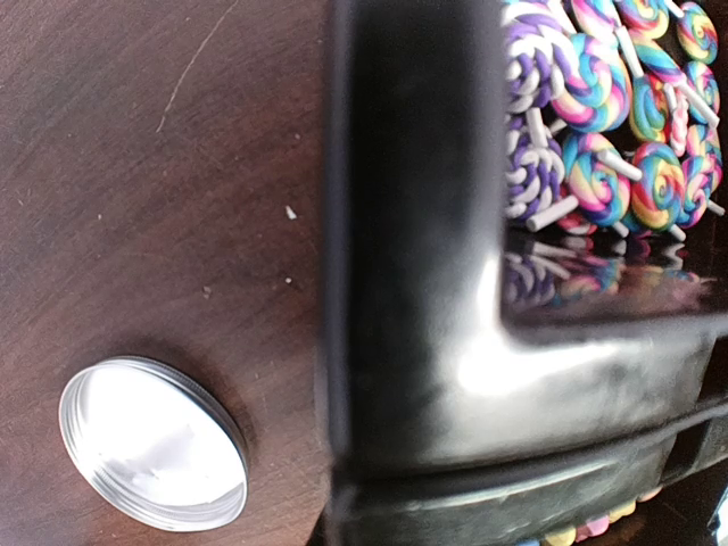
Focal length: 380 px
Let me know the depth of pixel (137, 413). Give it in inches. I'd estimate 5.1 inches.
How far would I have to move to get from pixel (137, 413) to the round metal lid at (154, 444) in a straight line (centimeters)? About 1.6 centimeters, straight-line.
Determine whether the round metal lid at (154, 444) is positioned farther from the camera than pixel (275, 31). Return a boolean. True
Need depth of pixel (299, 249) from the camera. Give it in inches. Approximately 4.7 inches.
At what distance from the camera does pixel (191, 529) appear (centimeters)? Pixel (191, 529) sits about 13.5 centimeters away.
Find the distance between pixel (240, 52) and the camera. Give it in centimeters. Pixel (240, 52) sits about 10.2 centimeters away.
